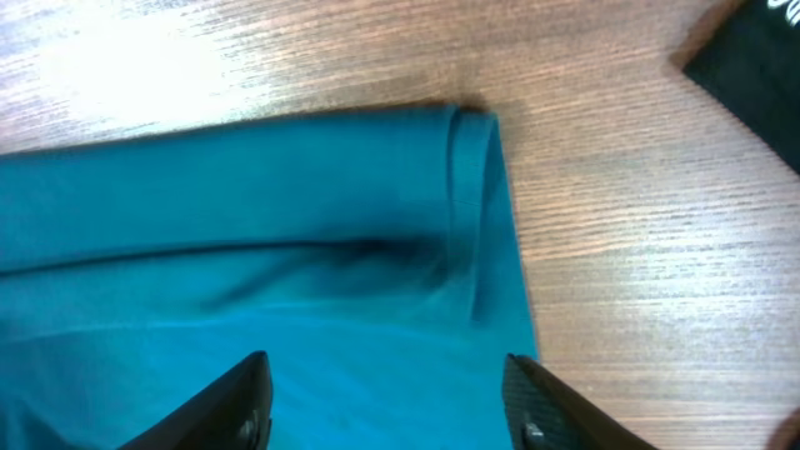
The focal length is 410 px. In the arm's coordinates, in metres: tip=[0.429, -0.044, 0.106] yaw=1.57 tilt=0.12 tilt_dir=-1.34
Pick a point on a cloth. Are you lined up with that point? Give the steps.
Cloth: pixel (301, 238)
Going straight down, the gripper lands at: (424, 199)
Gap right in the picture ≈ -0.064 m
Gap up in the picture ≈ -0.028 m
Picture right, in the arm's axes = (cos(yaw), sin(yaw)) = (cos(1.57), sin(1.57)) = (0.001, 1.000)
Picture up, in the arm's axes = (-sin(yaw), cos(yaw)) = (-1.000, 0.001)
Move = gap right * picture right + gap up * picture up = -0.064 * (0.001, 1.000) + (-0.028) * (-1.000, 0.001) = (0.028, -0.064) m
Goal = tip + move = (0.429, -0.044) + (0.028, -0.064) = (0.457, -0.108) m
Distance to move = sqrt(0.028^2 + (-0.064)^2) = 0.070 m
Lined up (within 0.02 m)? 0.070 >= 0.02, so no
